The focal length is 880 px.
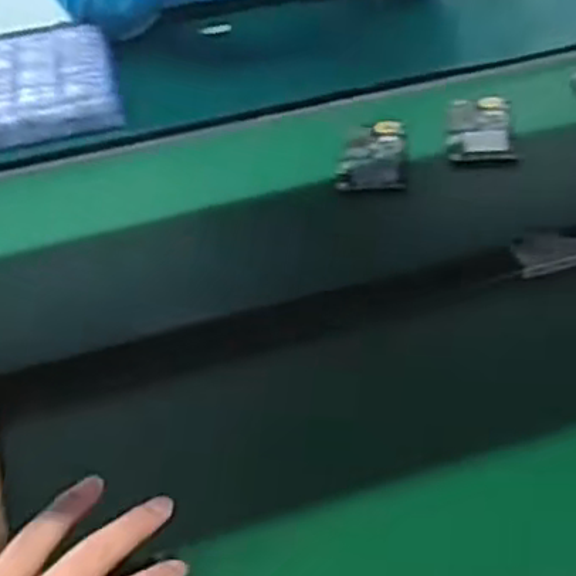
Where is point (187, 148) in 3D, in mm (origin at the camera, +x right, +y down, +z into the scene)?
(-108, -153, 1005)

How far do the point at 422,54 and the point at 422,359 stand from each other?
1.930ft

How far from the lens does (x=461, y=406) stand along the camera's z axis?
2.462ft

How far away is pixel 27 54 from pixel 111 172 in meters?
0.17

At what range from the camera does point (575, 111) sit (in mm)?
898

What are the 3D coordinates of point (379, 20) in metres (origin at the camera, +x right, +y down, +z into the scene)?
(0.130, -0.371, 1.249)

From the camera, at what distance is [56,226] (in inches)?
39.76

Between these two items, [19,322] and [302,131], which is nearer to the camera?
[19,322]

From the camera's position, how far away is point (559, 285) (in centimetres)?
71.4

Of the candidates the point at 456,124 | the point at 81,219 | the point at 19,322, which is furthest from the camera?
the point at 81,219

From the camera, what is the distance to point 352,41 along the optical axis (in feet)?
3.98

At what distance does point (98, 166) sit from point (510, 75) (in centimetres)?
46.3

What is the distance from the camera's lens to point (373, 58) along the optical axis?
3.937 ft

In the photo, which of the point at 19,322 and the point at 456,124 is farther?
the point at 456,124

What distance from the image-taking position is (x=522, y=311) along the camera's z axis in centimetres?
72.7

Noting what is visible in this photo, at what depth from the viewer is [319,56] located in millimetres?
1199

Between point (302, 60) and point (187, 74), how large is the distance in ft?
0.52

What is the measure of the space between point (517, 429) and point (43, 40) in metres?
0.71

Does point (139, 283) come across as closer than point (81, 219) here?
Yes

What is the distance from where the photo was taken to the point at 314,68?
1179 millimetres

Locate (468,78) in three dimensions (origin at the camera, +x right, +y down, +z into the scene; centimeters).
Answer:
(20.4, -23.4, 98.8)

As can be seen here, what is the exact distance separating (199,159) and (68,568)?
0.64 m

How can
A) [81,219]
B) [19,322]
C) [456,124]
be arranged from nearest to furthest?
[19,322] < [456,124] < [81,219]
